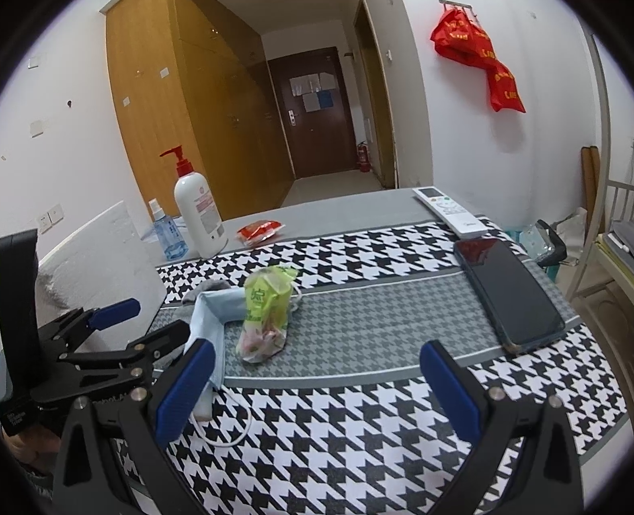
The distance between the lens and point column 449, row 138 is 102.6 centimetres.
Between point column 442, row 239 and point column 300, row 299, the one that comes first in depth is point column 300, row 299.
Between point column 217, row 248 and point column 500, row 299, the greater distance from the camera belongs to point column 217, row 248.
Taking depth into account, point column 500, row 299 and point column 273, row 106 are 370.5 centimetres apart.
The straight-line distance between point column 223, row 282 and point column 449, row 138 is 126.6 centimetres.
